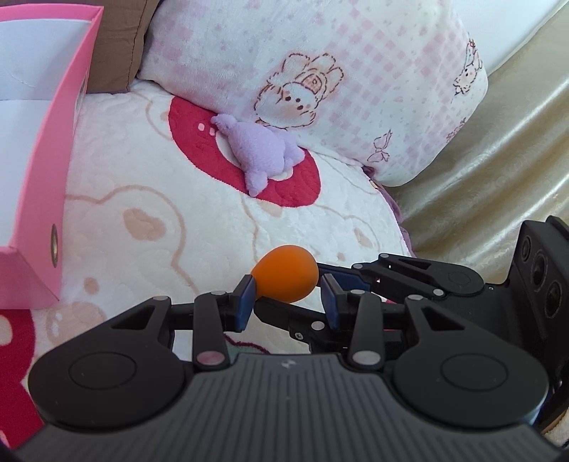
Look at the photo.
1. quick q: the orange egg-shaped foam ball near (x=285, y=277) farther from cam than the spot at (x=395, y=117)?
no
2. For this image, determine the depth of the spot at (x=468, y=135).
59.6 cm
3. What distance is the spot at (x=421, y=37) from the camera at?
29.0 cm
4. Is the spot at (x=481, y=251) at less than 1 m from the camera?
yes
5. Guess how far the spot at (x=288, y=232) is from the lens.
29.2 cm
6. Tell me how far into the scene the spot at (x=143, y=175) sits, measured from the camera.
21.4 cm
